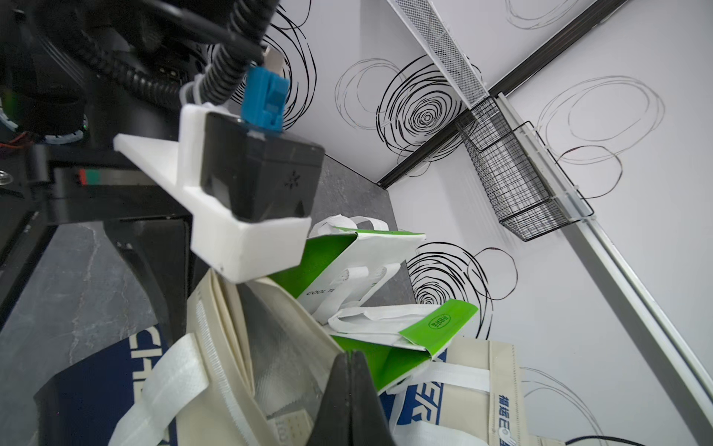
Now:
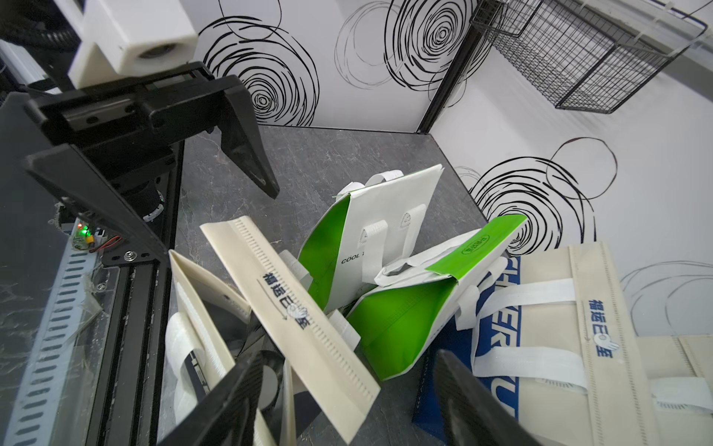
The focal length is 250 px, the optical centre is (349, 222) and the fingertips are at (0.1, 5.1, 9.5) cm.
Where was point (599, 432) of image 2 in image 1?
out of view
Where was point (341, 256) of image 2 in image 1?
[311, 287]
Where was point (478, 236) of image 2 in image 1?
[439, 313]
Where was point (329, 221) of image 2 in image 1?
[314, 247]
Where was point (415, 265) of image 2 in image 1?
[373, 319]
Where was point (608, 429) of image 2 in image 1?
out of view
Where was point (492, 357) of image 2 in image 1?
[415, 430]
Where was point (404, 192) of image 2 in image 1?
[393, 248]
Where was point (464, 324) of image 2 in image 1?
[396, 389]
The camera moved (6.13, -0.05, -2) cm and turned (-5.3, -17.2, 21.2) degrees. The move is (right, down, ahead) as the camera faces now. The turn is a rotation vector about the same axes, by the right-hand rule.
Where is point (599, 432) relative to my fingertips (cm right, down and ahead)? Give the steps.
Same point in image 1: out of view, so can't triangulate
Depth ≈ 18.7 cm
Right of the camera ≈ 18.8 cm
Down from the camera ≈ 14.7 cm
From the fingertips = (right, down, depth) − fingertips = (18.8, 14.7, 18.7) − (0.1, 5.1, 9.5) = (18.7, 9.6, 9.2) cm
Between the fingers? no
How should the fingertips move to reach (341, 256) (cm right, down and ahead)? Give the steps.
Same point in image 1: (311, 287)
Lens distortion: small
With the camera's turn undone = (311, 287) rotated by (5.3, 17.2, -21.2) degrees = (407, 259)
Disparity in x = 407 − 341 = 66 px
Pixels from centre = 407 − 349 = 58 px
Depth = (focal length × move right − pixels from centre × move ahead) ÷ disparity = (250 × 6.13 − 58 × (-2)) ÷ 66 = (1532.5 − (-116)) ÷ 66 = 1648.5 ÷ 66 = 25.0 cm
Right of the camera ≈ -0.8 cm
Down from the camera ≈ 3.2 cm
From the fingertips = (right, down, depth) − fingertips = (-0.8, 3.2, 25.0) − (0.1, 5.1, 9.5) = (-0.9, -1.9, 15.5) cm
Between the fingers? no
